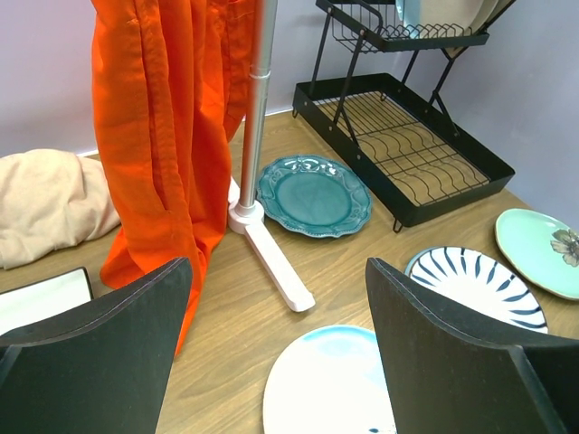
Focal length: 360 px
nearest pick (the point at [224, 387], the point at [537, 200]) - the point at [224, 387]
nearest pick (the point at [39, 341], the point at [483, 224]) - the point at [39, 341]
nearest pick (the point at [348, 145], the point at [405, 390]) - the point at [405, 390]
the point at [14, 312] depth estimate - 16.1 inches
